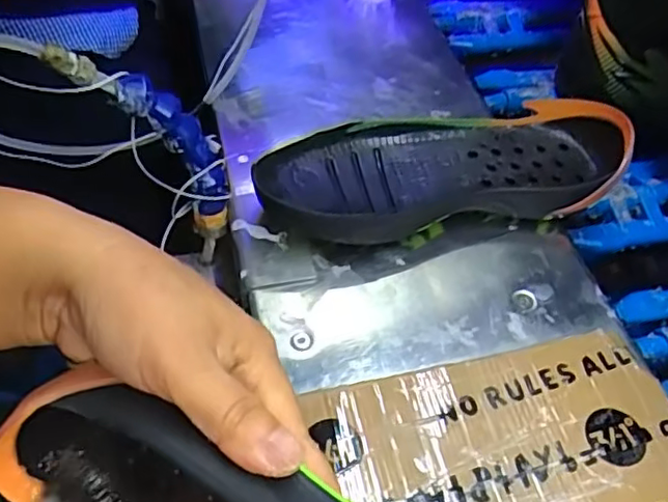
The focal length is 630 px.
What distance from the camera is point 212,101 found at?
55.6cm

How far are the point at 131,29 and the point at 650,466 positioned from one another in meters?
0.65

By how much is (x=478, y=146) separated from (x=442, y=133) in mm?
30

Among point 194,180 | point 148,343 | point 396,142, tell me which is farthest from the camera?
point 396,142

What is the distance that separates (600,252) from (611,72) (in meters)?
0.19

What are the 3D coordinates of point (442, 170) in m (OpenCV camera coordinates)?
(0.083, -0.061, 0.485)

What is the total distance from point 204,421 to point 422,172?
1.048 ft

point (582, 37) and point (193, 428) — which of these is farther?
point (582, 37)

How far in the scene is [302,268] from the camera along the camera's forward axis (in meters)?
0.44

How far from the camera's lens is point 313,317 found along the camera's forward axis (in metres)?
0.42

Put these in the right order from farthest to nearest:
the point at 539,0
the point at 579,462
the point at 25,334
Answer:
1. the point at 539,0
2. the point at 579,462
3. the point at 25,334

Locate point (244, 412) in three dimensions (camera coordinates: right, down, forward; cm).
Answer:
(-2.9, 5.3, 20.7)

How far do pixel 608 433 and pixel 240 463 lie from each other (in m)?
0.25

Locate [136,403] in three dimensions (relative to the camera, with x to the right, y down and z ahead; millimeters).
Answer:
(-68, 53, 220)

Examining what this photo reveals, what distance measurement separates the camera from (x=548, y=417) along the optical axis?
1.228 ft

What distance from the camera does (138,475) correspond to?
0.27m

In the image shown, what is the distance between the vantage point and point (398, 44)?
2.106ft

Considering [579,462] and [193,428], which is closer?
[193,428]

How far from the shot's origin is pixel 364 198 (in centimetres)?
46.2

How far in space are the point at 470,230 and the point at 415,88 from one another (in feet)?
0.56

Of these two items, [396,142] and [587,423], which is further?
[396,142]

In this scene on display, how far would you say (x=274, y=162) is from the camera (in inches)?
18.00

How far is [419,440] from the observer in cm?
35.9
